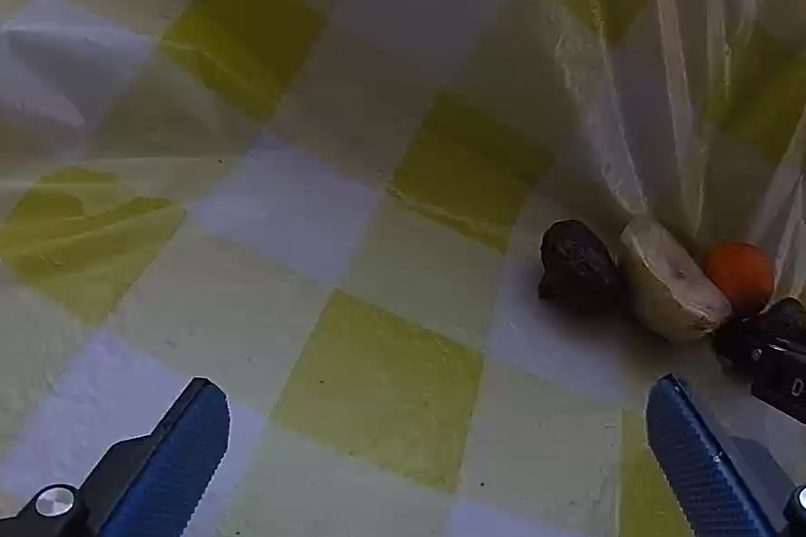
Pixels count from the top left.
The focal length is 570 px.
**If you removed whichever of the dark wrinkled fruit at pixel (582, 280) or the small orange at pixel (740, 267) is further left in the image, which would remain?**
The small orange.

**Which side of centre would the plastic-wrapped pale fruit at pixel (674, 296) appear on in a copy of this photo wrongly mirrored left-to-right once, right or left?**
Left.

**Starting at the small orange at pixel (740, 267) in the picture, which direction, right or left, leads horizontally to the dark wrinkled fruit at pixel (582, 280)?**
Left.

